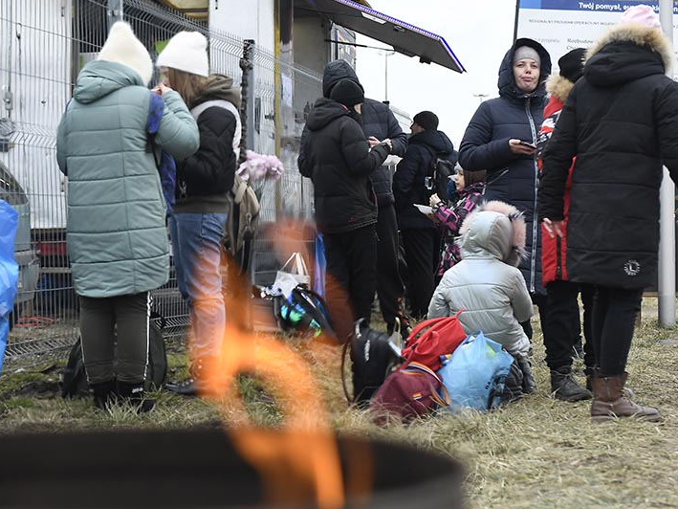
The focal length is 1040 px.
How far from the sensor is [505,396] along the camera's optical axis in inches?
215

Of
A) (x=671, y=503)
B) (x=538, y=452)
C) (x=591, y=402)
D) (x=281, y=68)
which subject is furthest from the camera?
(x=281, y=68)

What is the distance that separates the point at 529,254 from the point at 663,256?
4.36 metres

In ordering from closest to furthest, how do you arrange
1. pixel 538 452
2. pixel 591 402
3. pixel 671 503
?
1. pixel 671 503
2. pixel 538 452
3. pixel 591 402

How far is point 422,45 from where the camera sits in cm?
1459

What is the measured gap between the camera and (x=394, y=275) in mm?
7913

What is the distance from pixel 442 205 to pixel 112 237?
14.7 feet

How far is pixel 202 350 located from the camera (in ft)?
18.8

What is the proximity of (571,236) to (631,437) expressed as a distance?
1.01 metres

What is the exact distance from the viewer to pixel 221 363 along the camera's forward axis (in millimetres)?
5886

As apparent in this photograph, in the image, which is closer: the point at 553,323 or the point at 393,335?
the point at 553,323

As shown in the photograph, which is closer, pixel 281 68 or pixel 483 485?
pixel 483 485

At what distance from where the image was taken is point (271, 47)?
11149mm

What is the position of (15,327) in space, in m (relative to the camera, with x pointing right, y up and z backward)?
(-1.66, -0.38, -5.31)

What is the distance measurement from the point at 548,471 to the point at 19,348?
2860 millimetres

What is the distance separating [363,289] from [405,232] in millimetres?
2598

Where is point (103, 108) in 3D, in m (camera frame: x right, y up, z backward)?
(-1.11, 0.69, -4.88)

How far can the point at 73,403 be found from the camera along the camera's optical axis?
209 inches

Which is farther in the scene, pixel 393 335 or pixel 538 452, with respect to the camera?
pixel 393 335

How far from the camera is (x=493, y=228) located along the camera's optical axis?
5.82 m

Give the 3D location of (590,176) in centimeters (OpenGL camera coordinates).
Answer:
(119, 37, -498)

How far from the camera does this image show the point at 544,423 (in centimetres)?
493

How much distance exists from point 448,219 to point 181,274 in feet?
10.9
